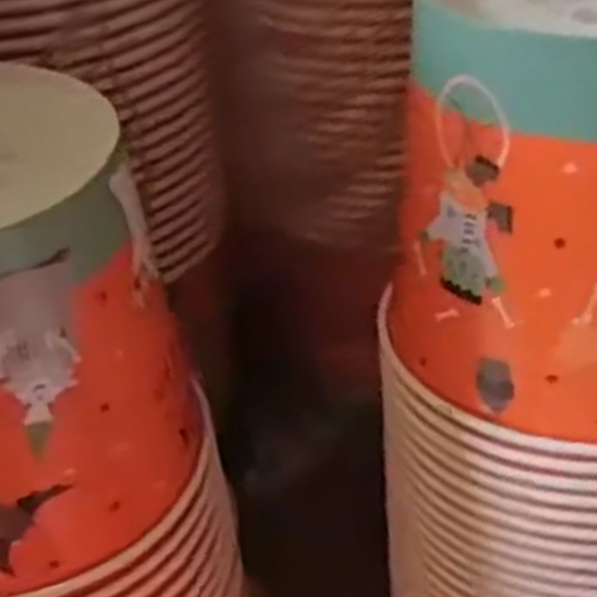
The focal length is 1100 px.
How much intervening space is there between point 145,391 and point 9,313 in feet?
0.26

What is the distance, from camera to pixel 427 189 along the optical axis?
1.207 feet

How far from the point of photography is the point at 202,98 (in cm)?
55.9

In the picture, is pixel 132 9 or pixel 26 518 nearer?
pixel 26 518

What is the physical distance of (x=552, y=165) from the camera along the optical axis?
0.32 m

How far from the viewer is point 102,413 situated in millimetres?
390

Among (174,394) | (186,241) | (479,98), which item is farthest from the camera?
(186,241)

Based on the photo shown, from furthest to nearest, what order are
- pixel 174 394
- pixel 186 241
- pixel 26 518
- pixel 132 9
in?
1. pixel 186 241
2. pixel 132 9
3. pixel 174 394
4. pixel 26 518

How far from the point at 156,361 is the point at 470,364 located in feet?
0.39

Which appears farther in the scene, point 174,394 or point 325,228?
point 325,228

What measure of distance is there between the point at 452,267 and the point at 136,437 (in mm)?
131

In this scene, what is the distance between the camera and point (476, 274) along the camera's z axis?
357 mm

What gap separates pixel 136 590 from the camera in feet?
1.36

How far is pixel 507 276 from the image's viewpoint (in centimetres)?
34.8

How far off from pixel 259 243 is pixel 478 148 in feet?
1.04

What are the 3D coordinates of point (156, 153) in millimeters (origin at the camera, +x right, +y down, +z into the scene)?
(-70, -71, 553)

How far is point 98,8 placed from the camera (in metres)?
0.51

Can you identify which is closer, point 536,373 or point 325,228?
point 536,373

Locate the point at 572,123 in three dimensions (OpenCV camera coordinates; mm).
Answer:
(77, -49, 313)

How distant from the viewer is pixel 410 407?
1.388 ft

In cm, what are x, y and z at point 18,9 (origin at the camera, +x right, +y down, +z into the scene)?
(-12.2, -12.5, 49.2)

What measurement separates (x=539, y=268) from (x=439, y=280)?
4.2cm
